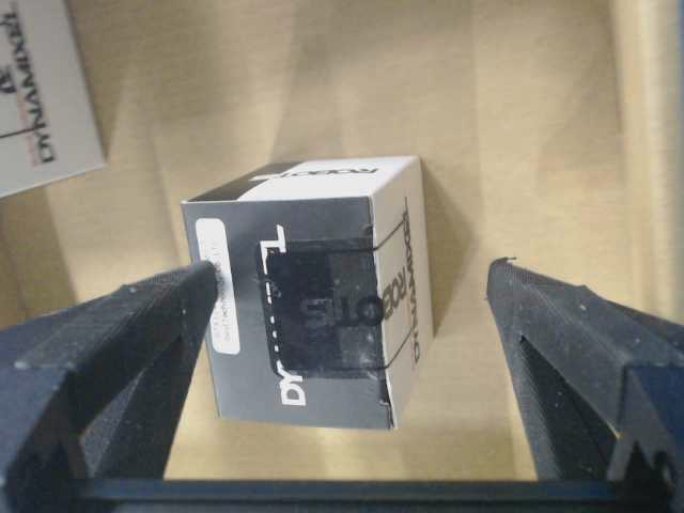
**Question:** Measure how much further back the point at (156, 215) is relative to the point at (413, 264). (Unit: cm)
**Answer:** 4.7 cm

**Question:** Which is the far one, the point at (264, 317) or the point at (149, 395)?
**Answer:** The point at (264, 317)

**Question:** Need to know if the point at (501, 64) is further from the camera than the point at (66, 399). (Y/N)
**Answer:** Y

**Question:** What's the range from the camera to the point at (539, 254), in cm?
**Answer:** 20.3 cm

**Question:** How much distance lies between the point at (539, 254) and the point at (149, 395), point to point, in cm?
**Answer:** 12.3 cm

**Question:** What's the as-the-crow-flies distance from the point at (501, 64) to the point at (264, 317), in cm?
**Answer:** 9.5 cm

